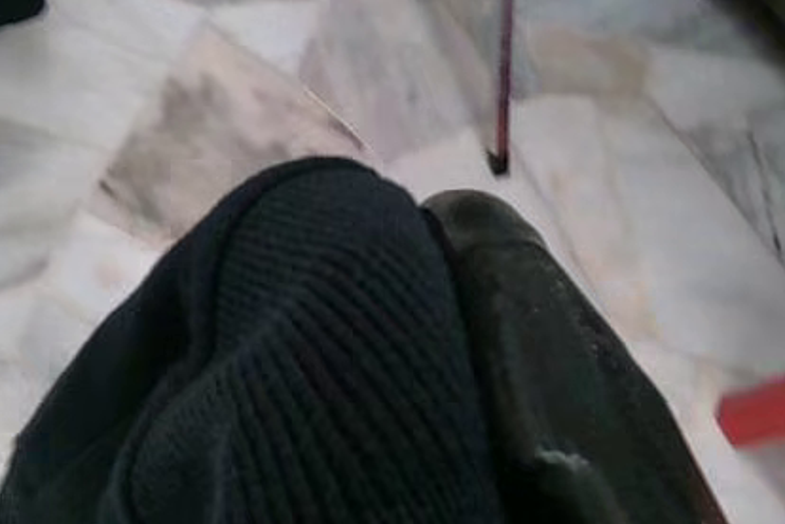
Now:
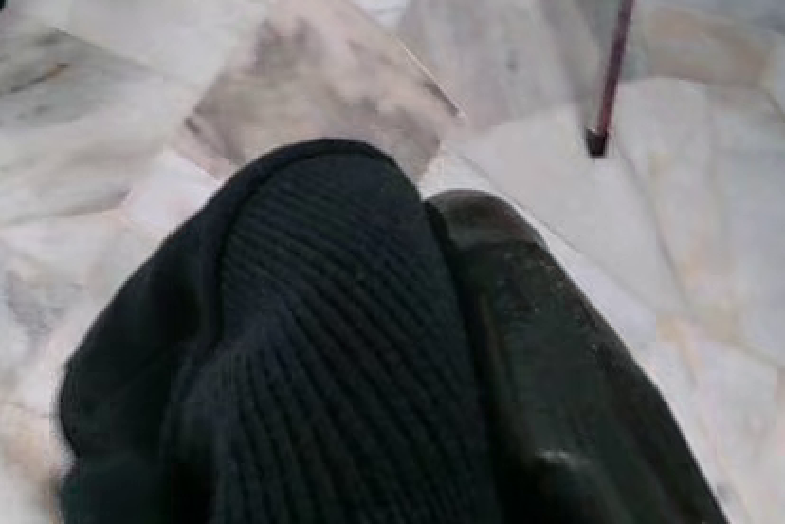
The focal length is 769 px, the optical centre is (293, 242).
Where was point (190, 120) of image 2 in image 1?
[104, 183]
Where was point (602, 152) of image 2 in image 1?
[505, 170]
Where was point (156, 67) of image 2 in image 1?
[65, 134]
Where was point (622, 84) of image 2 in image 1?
[516, 105]
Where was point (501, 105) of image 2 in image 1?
[405, 136]
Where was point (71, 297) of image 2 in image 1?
out of view
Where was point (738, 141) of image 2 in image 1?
[629, 147]
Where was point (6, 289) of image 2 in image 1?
out of view
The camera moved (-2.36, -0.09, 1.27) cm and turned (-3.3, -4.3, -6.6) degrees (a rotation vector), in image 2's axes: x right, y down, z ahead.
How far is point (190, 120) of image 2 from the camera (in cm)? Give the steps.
In image 1: (104, 183)
Lens distortion: small
With the camera's turn undone = (104, 183) rotated by (3.3, 4.3, 6.6) degrees = (173, 122)
Shift in x = 173 - 190 = -17 px
Pixels from centre = 173 - 293 = -120 px
Depth = (focal length × move right - pixels from centre × move ahead) / shift = (769 × (-2.36) - (-120) × 1.27) / (-17) = (-1814.84 - (-152.4)) / (-17) = -1662.44 / (-17) = 97.8 cm
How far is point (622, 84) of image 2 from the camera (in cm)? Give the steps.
In image 1: (516, 105)
Lens distortion: small
With the camera's turn undone = (516, 105) rotated by (3.3, 4.3, 6.6) degrees = (600, 86)
Shift in x = 600 - 622 = -22 px
Pixels from centre = 600 - 293 = 307 px
Depth = (focal length × move right - pixels from centre × move ahead) / shift = (769 × (-2.36) - 307 × 1.27) / (-22) = (-1814.84 - 389.89) / (-22) = -2204.73 / (-22) = 100.2 cm
